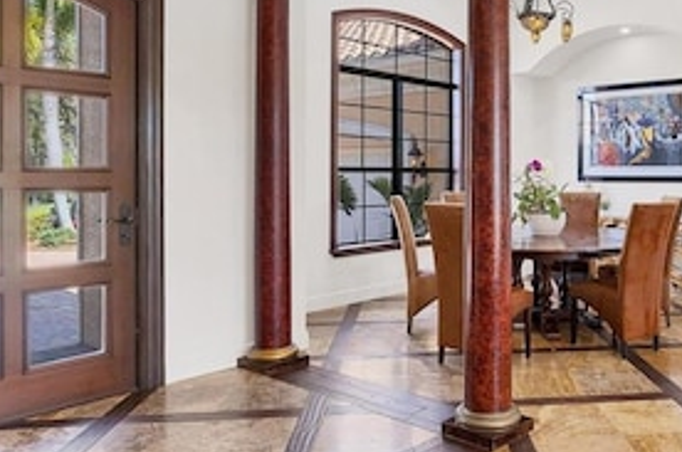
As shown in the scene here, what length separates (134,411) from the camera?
3736 mm

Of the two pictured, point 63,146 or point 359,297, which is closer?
point 63,146

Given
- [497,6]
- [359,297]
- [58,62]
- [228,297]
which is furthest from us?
[359,297]

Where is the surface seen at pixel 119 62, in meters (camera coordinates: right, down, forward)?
(-1.14, -0.90, 3.87)

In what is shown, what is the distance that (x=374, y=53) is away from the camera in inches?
249

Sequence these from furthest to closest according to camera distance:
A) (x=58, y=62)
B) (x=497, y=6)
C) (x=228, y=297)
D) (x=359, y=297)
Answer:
(x=359, y=297) → (x=228, y=297) → (x=58, y=62) → (x=497, y=6)

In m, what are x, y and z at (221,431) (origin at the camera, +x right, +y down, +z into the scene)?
(-0.51, 0.94, 3.38)

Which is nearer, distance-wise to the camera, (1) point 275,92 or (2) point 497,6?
(2) point 497,6

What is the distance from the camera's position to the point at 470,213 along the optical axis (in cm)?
298

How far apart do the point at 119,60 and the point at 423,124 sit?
3544mm

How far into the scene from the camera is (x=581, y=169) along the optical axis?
714 centimetres

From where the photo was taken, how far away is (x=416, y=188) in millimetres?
6692

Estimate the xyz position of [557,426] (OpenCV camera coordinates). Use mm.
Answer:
(1043, 953, 3112)

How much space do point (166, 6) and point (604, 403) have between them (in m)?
3.21

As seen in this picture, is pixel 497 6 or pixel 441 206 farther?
pixel 441 206

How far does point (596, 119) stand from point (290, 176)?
4177 mm

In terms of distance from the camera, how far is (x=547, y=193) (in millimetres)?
4885

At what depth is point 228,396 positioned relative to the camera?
3.86 metres

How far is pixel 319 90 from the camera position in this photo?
19.3 ft

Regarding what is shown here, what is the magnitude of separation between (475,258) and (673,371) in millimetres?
1773

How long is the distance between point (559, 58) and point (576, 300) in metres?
3.27

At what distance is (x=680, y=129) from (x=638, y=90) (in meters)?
0.65

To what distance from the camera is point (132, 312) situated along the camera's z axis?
160 inches
